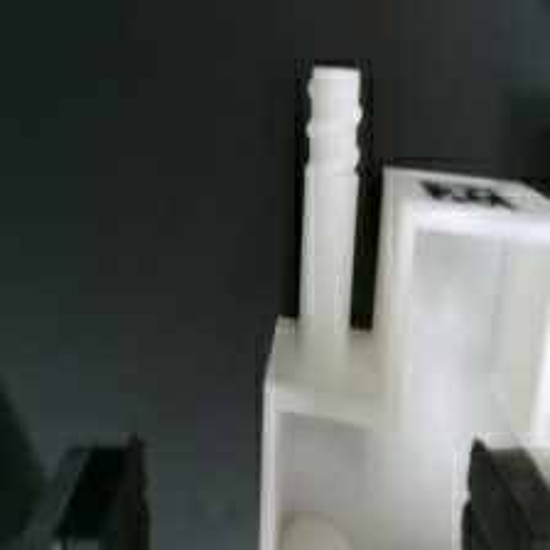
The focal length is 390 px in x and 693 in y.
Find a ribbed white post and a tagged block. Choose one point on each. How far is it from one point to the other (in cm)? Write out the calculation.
Ribbed white post: pixel (337, 185), depth ≈ 10.2 cm
Tagged block: pixel (467, 271), depth ≈ 12.0 cm
Difference across the image ≈ 4.5 cm
Depth difference = 12.0 - 10.2 = 1.8 cm
Total distance = sqrt(difference across the image^2 + depth difference^2) = sqrt(4.5^2 + 1.8^2) = 4.8 cm
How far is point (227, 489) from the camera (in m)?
0.14
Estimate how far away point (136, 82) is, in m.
0.12
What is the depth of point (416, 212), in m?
0.09
